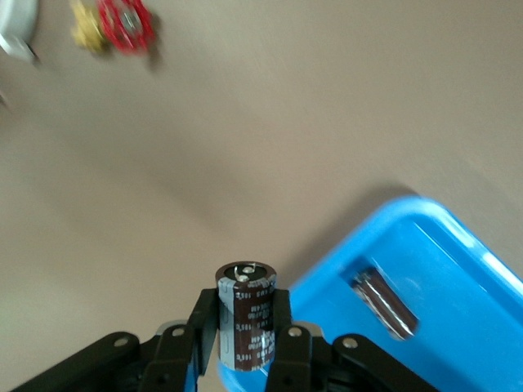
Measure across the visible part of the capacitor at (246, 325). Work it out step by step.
Physical size ≈ 5.1 cm
Endpoints: (246, 261), (246, 371)
Size in pixels = 371 - 261 = 110 px
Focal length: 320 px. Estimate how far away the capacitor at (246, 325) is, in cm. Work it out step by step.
Depth = focal length * physical size / size in pixels = 320 * 5.1 / 110 = 14.8 cm
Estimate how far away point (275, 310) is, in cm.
13.9
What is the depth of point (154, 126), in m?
0.310
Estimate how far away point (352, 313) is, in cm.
30.1
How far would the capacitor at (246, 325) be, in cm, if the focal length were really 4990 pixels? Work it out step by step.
Depth = focal length * physical size / size in pixels = 4990 * 5.1 / 110 = 231.4 cm
